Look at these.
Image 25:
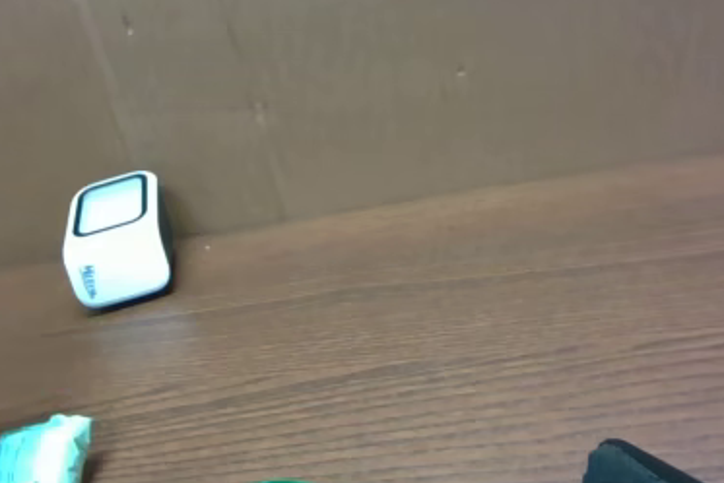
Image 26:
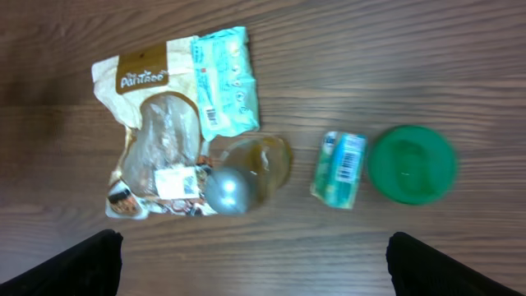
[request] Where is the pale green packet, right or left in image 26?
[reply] right
